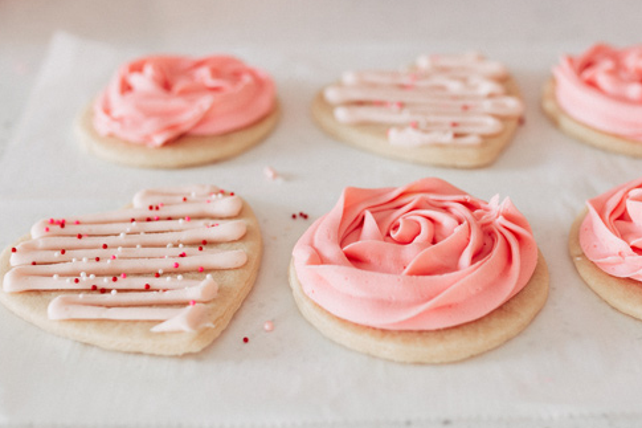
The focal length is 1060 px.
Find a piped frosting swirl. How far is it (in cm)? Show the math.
Location: (414, 257)
Endpoints: (293, 260), (536, 249)
Span in pixels = √((536 - 293)² + (260 - 249)²) = 243 px
True span ≈ 6.9 cm
Depth = focal length · true span / span in pixels = 1060 · 6.9 / 243 = 30.1 cm
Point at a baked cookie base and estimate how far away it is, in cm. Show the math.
Location: (142, 330)
Endpoints: (12, 312), (250, 288)
Span in pixels = √((250 - 12)² + (312 - 288)²) = 239 px
True span ≈ 6.6 cm
Depth = focal length · true span / span in pixels = 1060 · 6.6 / 239 = 29.3 cm
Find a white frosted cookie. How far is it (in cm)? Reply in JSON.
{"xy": [137, 270], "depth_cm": 31.0}
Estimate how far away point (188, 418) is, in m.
0.273
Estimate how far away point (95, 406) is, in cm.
27.6
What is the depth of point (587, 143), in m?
0.375
